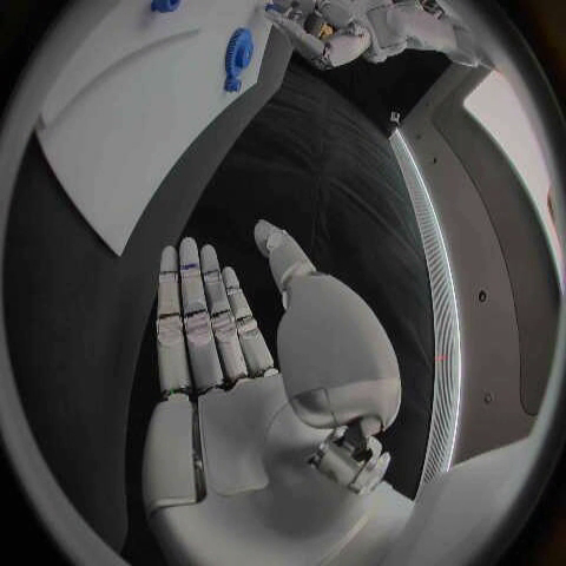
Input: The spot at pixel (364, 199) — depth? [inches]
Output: Approximately 39.9 inches.
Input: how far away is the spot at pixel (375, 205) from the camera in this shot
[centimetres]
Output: About 105.5 centimetres.
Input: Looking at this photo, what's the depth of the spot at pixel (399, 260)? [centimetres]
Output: 97.8 centimetres or so.
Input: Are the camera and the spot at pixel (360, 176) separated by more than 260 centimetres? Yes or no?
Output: no
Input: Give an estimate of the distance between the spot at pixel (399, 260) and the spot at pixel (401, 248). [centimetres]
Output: Approximately 14.2 centimetres.
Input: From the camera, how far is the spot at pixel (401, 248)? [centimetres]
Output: The depth is 104.3 centimetres.
